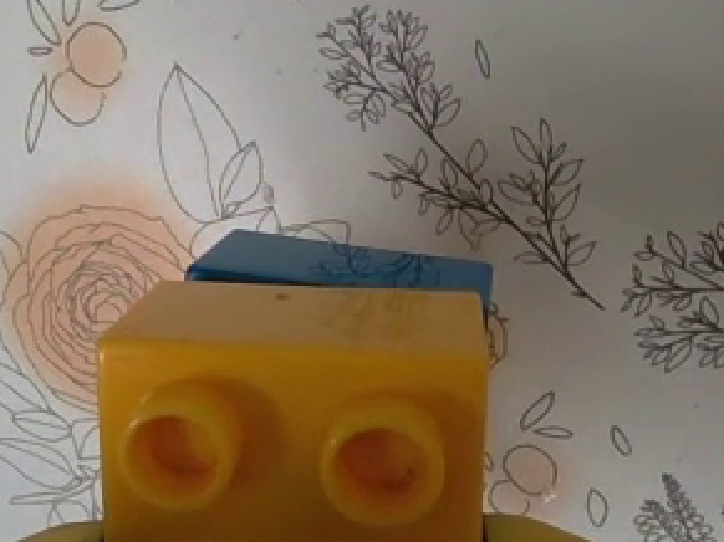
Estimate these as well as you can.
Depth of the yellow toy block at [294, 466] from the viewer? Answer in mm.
80 mm
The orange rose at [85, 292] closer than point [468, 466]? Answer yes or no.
no
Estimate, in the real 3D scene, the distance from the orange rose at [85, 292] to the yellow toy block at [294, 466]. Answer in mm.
97 mm
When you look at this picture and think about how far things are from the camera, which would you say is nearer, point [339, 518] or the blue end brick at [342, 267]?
point [339, 518]
